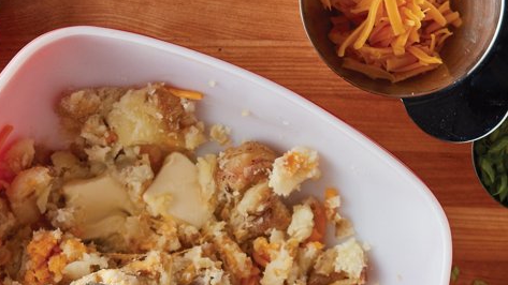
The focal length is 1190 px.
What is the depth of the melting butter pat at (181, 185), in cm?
63.3
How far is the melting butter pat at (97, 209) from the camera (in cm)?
63.3
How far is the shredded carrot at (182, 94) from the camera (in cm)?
62.4
